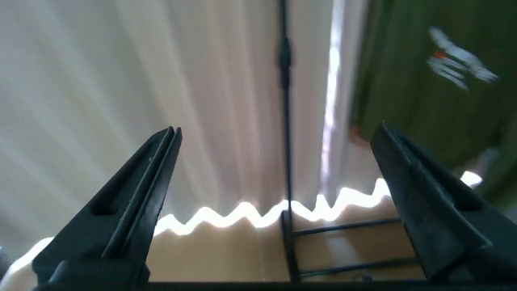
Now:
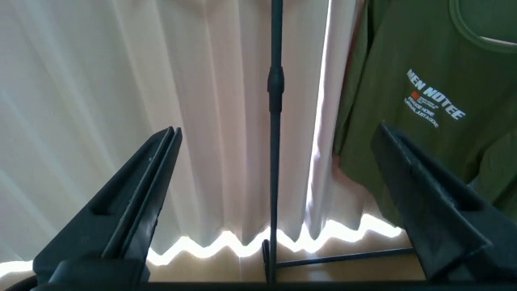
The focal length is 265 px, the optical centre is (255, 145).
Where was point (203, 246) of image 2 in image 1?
[223, 215]
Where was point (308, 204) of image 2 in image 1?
[324, 174]
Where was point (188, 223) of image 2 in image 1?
[206, 194]
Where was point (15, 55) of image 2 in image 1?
[19, 42]
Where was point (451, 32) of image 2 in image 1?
out of view
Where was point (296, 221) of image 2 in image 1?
[311, 192]
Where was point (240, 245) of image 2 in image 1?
[258, 215]
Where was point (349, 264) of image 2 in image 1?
[366, 230]
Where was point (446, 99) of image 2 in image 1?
[474, 59]
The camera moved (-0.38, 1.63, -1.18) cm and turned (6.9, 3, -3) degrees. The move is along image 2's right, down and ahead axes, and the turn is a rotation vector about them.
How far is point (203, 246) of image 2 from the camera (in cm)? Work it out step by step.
In image 1: (223, 215)
Lens distortion: small
With the camera's turn undone = (223, 215) rotated by (-6.9, -3, 3) degrees = (203, 249)
Disparity in y = 249 − 246 = 3 px, too small to triangulate
Estimated depth ≈ 108.7 cm
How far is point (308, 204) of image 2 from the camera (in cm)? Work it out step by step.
In image 1: (324, 174)
Lens distortion: small
With the camera's turn undone = (324, 174) rotated by (-6.9, -3, 3) degrees = (308, 210)
Disparity in y = 210 − 204 = 6 px, too small to triangulate
Estimated depth ≈ 95.9 cm
